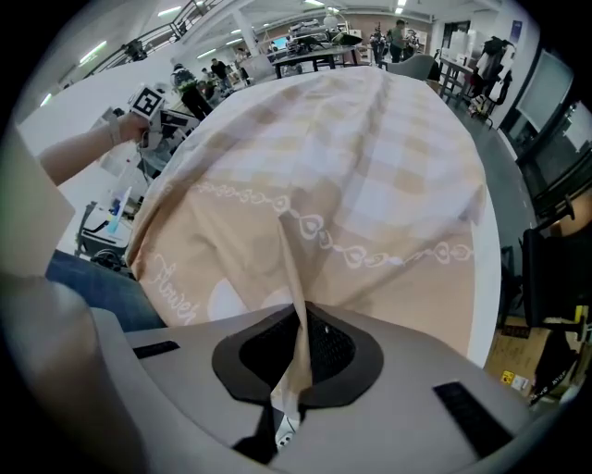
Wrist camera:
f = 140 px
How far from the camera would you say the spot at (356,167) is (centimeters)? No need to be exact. The spot at (356,167) sits about 14 cm away.
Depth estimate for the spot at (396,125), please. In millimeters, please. 150 mm, roughly.
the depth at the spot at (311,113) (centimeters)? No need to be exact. About 20 cm from the camera.
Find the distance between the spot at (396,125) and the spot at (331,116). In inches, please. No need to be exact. Estimated: 4 in.
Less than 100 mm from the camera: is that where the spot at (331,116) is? No.
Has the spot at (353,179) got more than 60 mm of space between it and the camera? Yes.
